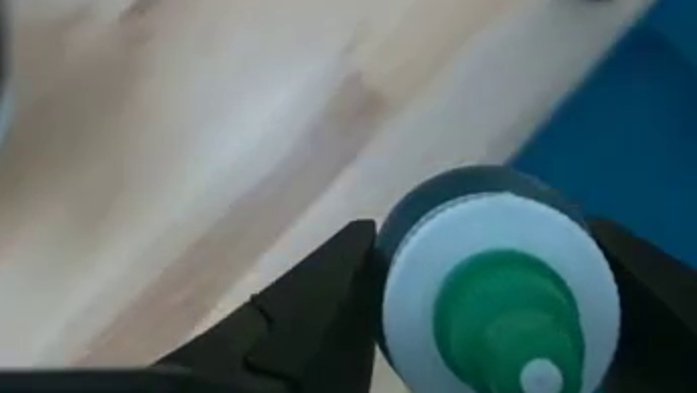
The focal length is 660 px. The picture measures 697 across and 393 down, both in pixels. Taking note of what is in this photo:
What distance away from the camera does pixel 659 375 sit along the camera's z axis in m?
0.073

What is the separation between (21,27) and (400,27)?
0.181 metres

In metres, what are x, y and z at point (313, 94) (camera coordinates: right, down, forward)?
(-0.016, -0.050, 0.320)

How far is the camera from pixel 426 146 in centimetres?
31.7

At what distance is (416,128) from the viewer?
318 mm

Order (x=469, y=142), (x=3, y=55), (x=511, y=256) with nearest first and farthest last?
(x=511, y=256) → (x=3, y=55) → (x=469, y=142)

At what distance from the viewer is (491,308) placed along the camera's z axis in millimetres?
71

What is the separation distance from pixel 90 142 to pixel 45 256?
0.055 metres

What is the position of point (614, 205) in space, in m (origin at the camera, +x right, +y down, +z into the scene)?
(0.132, 0.005, 0.313)

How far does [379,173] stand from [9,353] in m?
0.186

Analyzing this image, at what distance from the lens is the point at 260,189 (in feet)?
1.049

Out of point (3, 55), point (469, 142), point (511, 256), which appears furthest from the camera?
point (469, 142)

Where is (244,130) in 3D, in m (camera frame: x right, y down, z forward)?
(-0.049, -0.032, 0.321)

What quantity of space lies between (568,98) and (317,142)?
0.124m

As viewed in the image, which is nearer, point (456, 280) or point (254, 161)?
point (456, 280)

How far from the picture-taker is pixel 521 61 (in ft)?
1.039

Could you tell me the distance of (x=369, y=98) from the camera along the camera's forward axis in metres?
0.319

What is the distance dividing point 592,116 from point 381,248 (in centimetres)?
25.5

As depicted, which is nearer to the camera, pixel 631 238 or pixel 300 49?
pixel 631 238

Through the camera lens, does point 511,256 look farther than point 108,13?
No

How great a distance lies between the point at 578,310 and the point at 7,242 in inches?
12.22

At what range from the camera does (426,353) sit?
8.0 centimetres

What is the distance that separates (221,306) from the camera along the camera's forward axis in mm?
319
